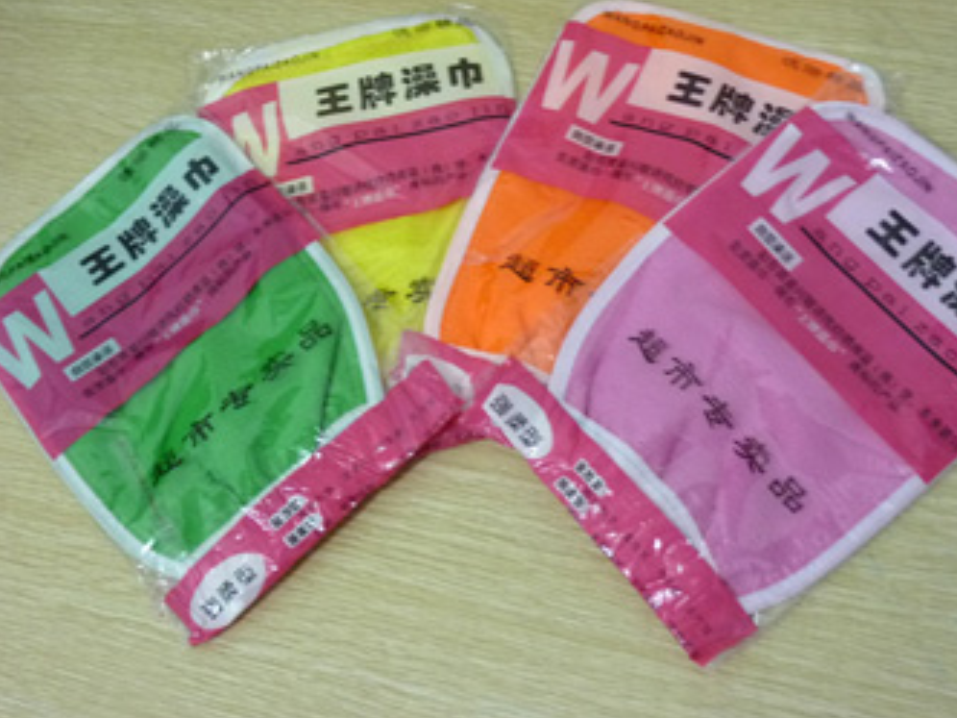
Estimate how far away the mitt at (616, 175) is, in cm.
62.4
